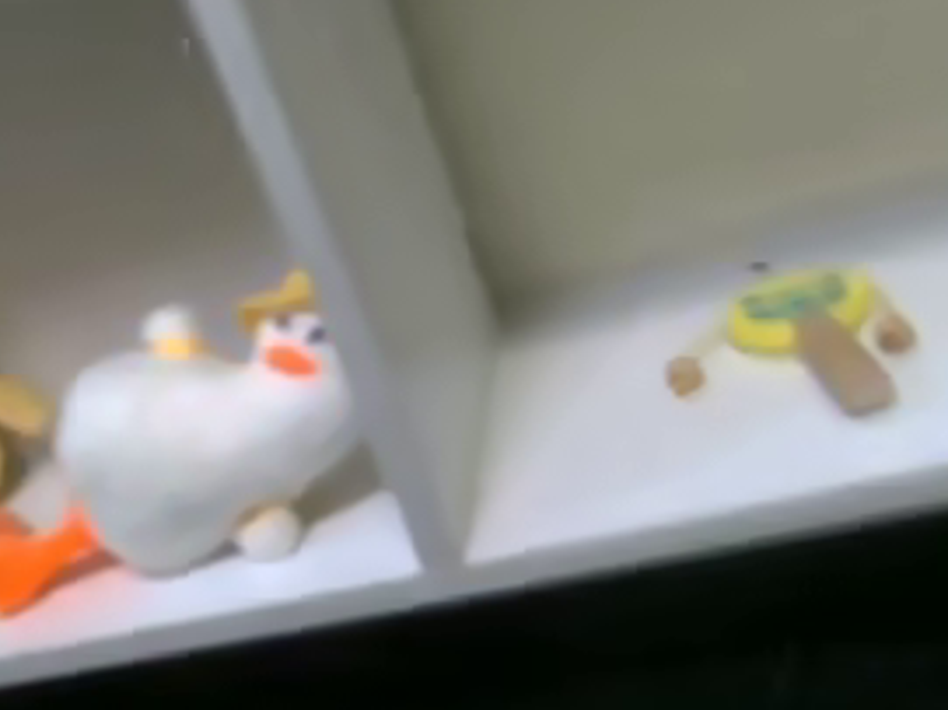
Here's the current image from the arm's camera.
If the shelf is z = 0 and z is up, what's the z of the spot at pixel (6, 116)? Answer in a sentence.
It's 0.148 m up.
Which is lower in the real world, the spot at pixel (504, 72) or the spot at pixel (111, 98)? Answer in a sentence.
The spot at pixel (504, 72) is lower.
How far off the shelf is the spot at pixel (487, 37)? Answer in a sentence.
Its height is 0.112 m.
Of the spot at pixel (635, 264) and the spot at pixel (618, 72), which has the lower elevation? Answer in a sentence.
It's the spot at pixel (635, 264).
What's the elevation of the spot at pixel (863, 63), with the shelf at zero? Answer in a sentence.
It's 0.056 m up.
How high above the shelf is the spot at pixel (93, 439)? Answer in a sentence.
It's 0.059 m up.
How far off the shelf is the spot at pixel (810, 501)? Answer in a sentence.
Its height is 0.000 m.
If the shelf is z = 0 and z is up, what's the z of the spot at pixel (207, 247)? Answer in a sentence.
Its height is 0.072 m.
